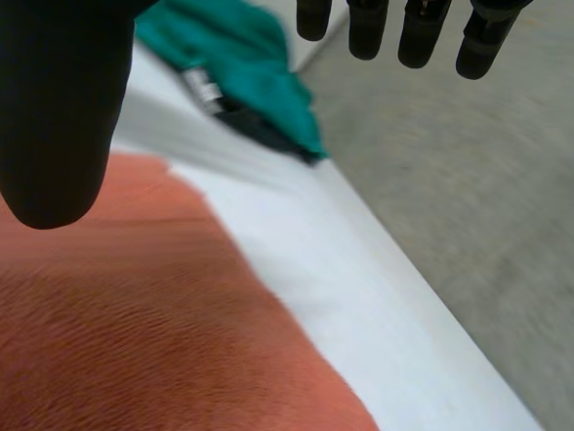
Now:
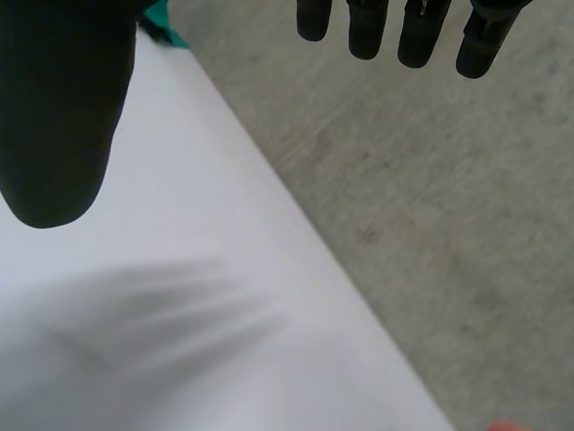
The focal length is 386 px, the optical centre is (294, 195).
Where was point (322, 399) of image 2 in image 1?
out of view
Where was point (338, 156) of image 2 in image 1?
[529, 290]
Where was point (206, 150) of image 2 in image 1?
[396, 314]
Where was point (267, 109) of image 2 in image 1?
[427, 227]
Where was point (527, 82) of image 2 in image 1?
out of view
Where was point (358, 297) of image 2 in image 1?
out of view
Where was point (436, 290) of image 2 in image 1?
out of view
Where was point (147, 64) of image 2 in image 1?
[316, 207]
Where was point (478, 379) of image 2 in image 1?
out of view
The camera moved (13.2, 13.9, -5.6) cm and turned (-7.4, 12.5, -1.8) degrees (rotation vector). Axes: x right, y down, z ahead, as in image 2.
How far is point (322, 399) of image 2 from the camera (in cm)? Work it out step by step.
In image 1: out of view, so can't triangulate
Depth ≈ 34.1 cm
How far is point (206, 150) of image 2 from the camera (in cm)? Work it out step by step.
In image 1: (396, 314)
Lens distortion: small
With the camera's turn undone = (396, 314) rotated by (7.4, -12.5, 1.8) degrees = (305, 260)
Parallax in y = 260 - 150 = 110 px
Pixels from centre = 260 - 195 = 65 px
Depth = (focal length * move down - pixels from centre * move ahead) / parallax = (386 * 13.9 - 65 * (-5.6)) / 110 = (5365.4 - (-364)) / 110 = 5729.4 / 110 = 52.1 cm
